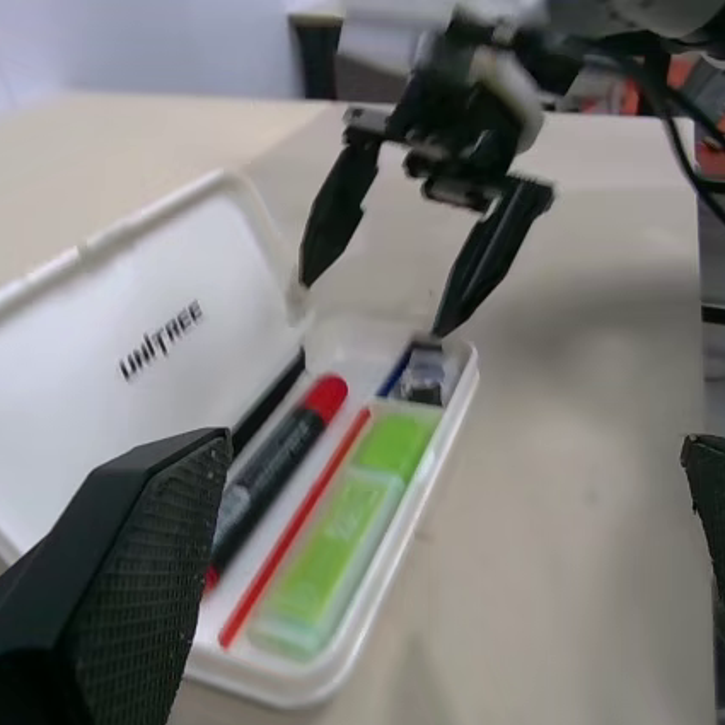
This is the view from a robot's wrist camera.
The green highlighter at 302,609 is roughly 0.024 m across.
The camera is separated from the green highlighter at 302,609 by 0.218 m.
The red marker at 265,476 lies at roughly 0.265 m from the camera.
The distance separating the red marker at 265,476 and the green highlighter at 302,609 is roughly 0.065 m.
